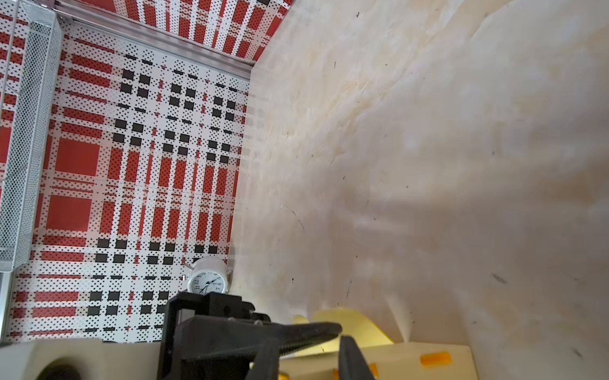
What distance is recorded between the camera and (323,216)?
0.281 metres

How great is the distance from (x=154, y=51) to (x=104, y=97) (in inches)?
6.12

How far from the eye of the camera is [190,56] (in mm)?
693

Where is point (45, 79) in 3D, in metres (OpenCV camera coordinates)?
(-0.470, -0.187, 0.506)

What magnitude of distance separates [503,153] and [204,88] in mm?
729

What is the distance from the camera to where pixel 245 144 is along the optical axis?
667 mm

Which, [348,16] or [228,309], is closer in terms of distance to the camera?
[228,309]

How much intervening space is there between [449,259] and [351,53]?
20.7cm

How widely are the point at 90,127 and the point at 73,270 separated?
29.6 cm

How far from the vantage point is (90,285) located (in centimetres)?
60.3

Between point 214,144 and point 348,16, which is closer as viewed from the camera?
point 348,16

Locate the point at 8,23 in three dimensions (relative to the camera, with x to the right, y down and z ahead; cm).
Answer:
(-58.9, -30.9, 56.1)

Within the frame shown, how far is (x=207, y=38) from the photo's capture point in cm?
67.1

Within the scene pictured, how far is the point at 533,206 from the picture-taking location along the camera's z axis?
11.8 cm

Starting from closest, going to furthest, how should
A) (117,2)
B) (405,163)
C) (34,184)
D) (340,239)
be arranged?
1. (405,163)
2. (340,239)
3. (34,184)
4. (117,2)

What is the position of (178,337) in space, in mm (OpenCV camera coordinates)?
(-70, 77, 151)

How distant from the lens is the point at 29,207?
20.90 inches

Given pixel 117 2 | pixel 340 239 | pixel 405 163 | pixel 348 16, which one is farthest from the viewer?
pixel 117 2

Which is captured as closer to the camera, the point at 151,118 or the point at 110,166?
the point at 110,166

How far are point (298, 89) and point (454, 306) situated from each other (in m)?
0.327

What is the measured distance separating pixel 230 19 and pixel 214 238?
485 mm

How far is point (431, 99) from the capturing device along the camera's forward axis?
0.583ft

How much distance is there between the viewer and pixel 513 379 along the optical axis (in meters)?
0.114
